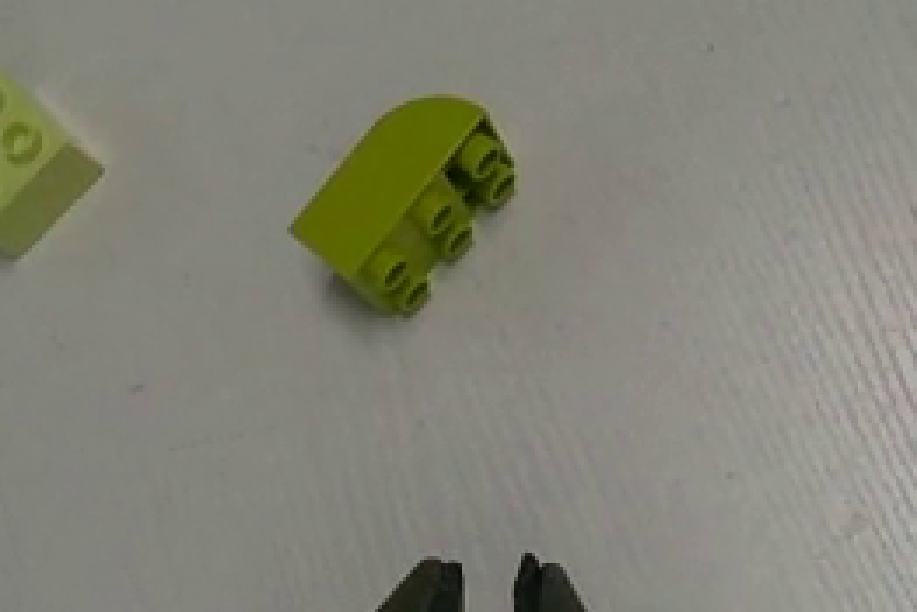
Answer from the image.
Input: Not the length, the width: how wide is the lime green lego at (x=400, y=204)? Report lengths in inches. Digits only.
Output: 1.8
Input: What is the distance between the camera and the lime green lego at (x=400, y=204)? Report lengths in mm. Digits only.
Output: 295
